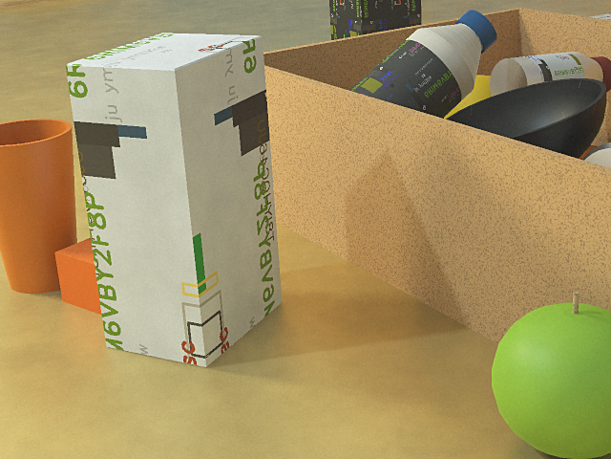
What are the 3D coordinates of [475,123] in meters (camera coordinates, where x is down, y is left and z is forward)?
(-0.071, -0.114, 0.678)

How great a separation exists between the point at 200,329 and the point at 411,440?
0.456ft

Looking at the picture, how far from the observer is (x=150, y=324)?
57.8cm

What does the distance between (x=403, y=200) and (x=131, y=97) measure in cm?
18.8

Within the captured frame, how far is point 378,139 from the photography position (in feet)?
2.080

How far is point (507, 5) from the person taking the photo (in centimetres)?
168.8

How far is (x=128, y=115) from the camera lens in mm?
532

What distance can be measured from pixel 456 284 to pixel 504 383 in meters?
0.148

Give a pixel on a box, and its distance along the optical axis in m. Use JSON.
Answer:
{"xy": [179, 191], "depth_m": 0.535}

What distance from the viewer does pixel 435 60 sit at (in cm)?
70.3

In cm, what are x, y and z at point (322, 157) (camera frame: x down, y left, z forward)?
(-5.0, -1.2, 70.0)

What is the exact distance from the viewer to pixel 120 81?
0.527 meters

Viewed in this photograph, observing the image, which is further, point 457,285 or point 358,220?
point 358,220

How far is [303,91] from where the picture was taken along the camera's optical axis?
702mm

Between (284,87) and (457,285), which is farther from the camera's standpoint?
(284,87)

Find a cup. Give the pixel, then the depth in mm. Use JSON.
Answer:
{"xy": [29, 196], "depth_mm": 651}

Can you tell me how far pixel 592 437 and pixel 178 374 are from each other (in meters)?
0.233

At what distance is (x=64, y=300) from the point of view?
26.23 inches

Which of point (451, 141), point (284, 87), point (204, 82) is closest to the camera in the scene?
point (204, 82)
